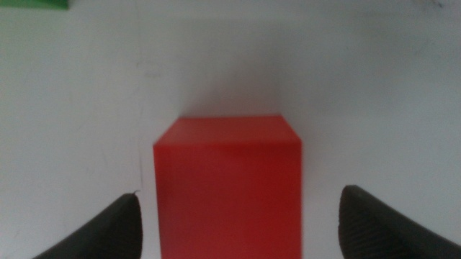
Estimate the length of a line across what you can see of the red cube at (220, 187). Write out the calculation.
Real size ≈ 5.4 cm
Edge pixels: (156, 187), (301, 187)
Size in the image = 301 - 156 = 145 px
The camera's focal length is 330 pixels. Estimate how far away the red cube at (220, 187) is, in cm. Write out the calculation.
Distance from the camera = focal length × real size / size in the image = 330 × 5.4 / 145 = 12.3 cm
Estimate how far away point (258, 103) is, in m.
0.151
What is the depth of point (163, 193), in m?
0.115
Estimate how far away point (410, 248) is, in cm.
7.6
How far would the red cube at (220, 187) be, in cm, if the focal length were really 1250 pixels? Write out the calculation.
Distance from the camera = focal length × real size / size in the image = 1250 × 5.4 / 145 = 46.6 cm
